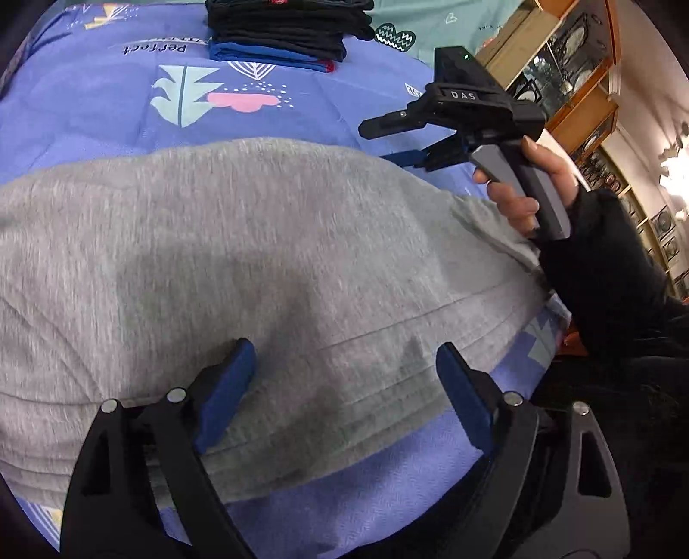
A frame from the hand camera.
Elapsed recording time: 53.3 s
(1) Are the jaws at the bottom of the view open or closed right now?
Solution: They are open.
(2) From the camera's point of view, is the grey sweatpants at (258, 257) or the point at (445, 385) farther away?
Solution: The grey sweatpants at (258, 257)
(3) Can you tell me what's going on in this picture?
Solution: A grey garment lies on a patterned cloth in front of a gripper's jaws, while a hand holds another black gripper device on the right and a stack of dark folded fabric sits at the back.
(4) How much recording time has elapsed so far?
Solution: 53.3 seconds
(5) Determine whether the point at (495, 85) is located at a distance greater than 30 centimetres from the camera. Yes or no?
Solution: No
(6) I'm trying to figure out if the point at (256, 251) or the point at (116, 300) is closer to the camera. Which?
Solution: The point at (116, 300)
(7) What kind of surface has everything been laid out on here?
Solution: It is all on a blue patterned cloth with printed shapes such as leaves and a pink cloud-like design.
